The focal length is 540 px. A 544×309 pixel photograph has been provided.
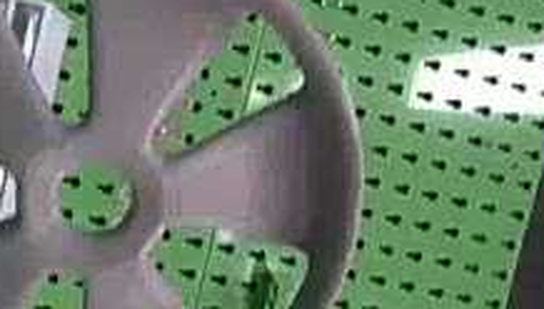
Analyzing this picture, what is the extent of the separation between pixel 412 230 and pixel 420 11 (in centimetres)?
34.2

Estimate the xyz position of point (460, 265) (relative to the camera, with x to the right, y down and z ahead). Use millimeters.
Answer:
(295, 176, 918)

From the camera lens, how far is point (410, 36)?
862 mm

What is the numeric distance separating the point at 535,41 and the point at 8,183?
81.4cm

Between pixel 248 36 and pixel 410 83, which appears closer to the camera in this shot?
pixel 248 36

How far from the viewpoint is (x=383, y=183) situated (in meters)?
0.877

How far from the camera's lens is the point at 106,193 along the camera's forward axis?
779 mm

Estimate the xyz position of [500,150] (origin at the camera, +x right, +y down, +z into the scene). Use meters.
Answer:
(0.356, -0.007, 0.915)

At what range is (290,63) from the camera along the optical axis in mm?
824

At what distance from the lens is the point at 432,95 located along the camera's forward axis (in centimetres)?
88.3

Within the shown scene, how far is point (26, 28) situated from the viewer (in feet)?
1.941

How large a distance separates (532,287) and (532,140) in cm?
27.8

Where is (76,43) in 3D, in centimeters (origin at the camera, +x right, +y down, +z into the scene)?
(-28.6, -16.2, 75.0)

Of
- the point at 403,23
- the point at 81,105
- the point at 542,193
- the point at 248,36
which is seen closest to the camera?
the point at 81,105

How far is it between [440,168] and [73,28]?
1.995 feet

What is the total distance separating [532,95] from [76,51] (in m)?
0.716

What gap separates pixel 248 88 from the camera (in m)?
0.812

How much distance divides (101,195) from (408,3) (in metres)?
0.552

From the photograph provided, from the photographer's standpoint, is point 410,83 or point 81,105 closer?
point 81,105

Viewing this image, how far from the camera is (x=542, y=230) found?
1018mm

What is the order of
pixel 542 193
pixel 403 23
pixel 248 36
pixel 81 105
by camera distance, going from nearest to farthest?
pixel 81 105 < pixel 248 36 < pixel 403 23 < pixel 542 193

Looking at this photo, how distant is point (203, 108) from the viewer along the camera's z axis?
0.799m

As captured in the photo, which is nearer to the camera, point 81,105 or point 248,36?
point 81,105
